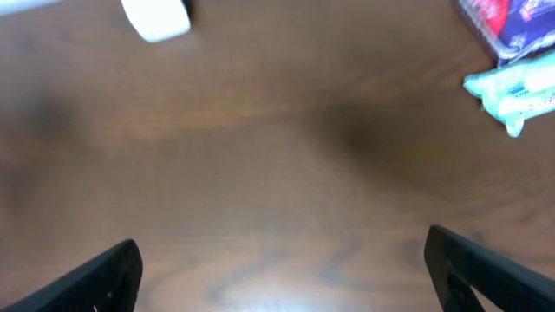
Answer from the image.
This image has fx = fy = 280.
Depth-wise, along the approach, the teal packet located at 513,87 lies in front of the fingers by 26 centimeters.
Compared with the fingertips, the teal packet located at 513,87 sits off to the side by 28 centimeters to the right.
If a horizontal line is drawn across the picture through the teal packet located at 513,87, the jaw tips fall below it.
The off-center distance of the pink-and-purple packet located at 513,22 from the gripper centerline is 28 centimeters to the right.
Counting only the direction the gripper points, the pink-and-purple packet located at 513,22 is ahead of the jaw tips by 29 centimeters.
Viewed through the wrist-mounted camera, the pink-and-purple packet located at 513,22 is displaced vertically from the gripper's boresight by 8 centimeters up.
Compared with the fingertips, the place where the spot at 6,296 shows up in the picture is lower.
